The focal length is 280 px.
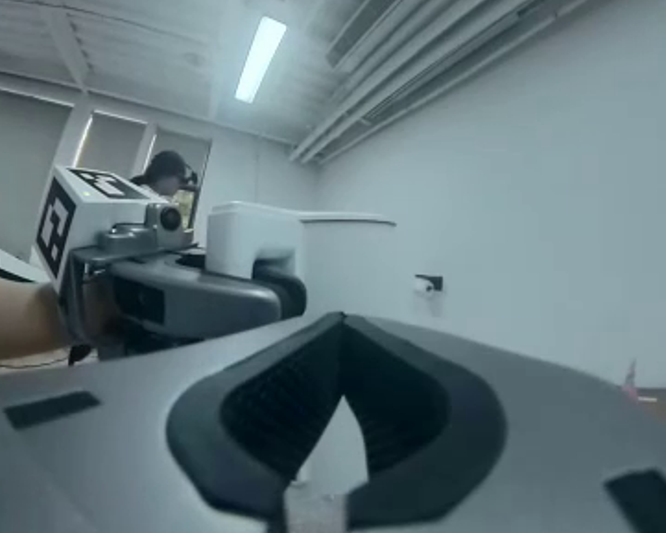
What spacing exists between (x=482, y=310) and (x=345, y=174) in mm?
1989

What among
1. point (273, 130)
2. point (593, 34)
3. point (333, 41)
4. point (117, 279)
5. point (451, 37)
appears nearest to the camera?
point (117, 279)

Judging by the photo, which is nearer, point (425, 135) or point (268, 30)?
point (268, 30)

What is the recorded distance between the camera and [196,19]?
4.631ft

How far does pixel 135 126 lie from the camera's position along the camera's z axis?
8.254 feet

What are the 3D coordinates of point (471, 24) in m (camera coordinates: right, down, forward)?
(0.735, -1.240, 0.989)

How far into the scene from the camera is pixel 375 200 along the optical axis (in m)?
2.337

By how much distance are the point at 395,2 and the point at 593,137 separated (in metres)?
1.224

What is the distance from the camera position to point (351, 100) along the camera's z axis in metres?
1.919

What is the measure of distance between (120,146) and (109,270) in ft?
11.270

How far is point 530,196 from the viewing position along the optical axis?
1150 mm

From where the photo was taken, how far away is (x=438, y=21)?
1027 millimetres

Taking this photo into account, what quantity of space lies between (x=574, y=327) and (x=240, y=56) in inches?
110.35

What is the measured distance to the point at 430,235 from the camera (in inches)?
69.61

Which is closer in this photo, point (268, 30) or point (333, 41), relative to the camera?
point (268, 30)

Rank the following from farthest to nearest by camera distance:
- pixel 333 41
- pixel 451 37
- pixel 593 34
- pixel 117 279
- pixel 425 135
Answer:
1. pixel 425 135
2. pixel 333 41
3. pixel 451 37
4. pixel 593 34
5. pixel 117 279

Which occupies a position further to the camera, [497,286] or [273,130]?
[273,130]

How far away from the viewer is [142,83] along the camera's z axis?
2.168 m

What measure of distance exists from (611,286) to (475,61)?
1.481m

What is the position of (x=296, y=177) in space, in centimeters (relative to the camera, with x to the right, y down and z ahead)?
(-47.7, -107.7, 334.4)

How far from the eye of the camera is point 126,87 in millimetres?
2217

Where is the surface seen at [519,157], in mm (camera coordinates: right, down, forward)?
(975, -516, 1182)

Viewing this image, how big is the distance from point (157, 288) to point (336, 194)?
2971 millimetres
